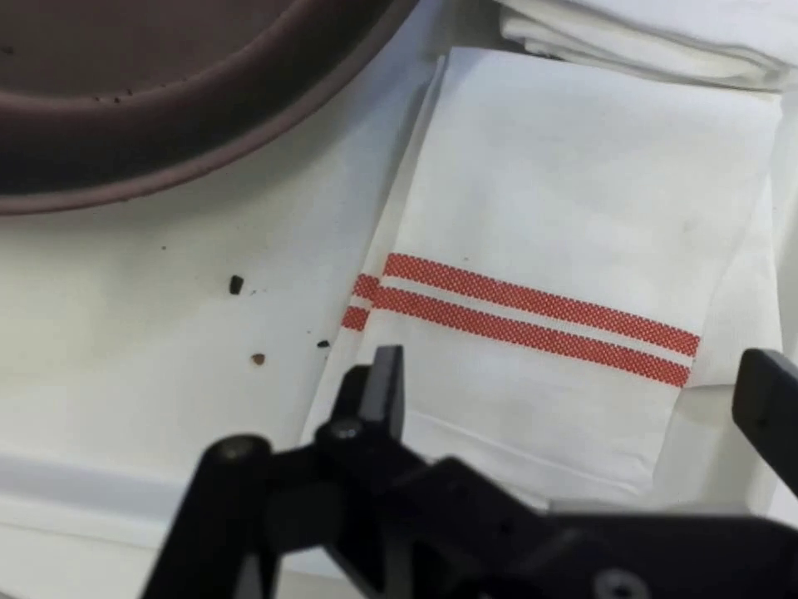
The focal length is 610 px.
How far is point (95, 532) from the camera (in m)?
0.237
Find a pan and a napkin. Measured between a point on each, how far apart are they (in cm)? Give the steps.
Pan: pixel (111, 125), depth: about 23.1 cm
Napkin: pixel (560, 225), depth: about 25.1 cm
Gap across the image: about 17.7 cm
Depth gap = 25.1 - 23.1 = 2.0 cm
Total distance = sqrt(gap across the image^2 + depth gap^2) = sqrt(17.7^2 + 2.0^2) = 17.8 cm
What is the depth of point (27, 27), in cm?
22.7
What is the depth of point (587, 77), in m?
0.246
